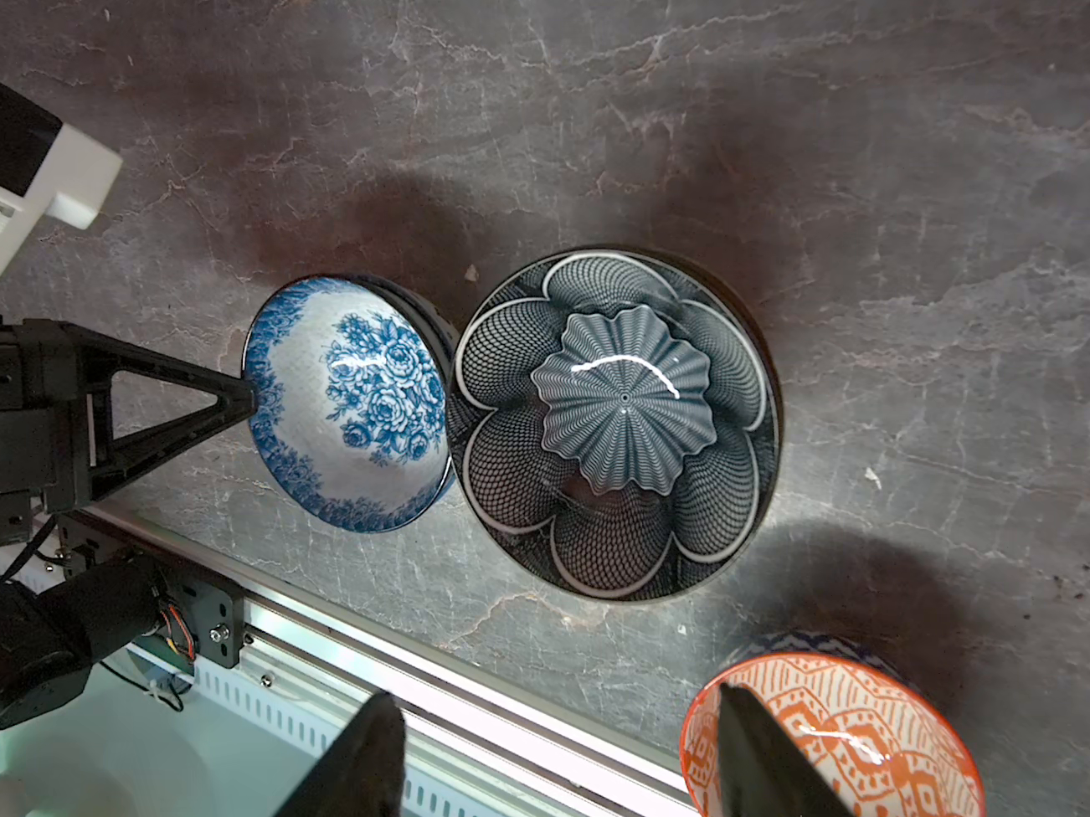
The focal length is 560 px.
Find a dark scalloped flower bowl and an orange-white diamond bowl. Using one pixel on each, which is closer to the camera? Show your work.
Dark scalloped flower bowl: at (615, 426), depth ≈ 23.2 cm
Orange-white diamond bowl: at (863, 774), depth ≈ 27.6 cm
Comparison: 23.2 < 27.6
Answer: dark scalloped flower bowl
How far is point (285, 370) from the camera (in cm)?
29.5
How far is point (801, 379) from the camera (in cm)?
26.1
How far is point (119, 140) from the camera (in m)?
0.373
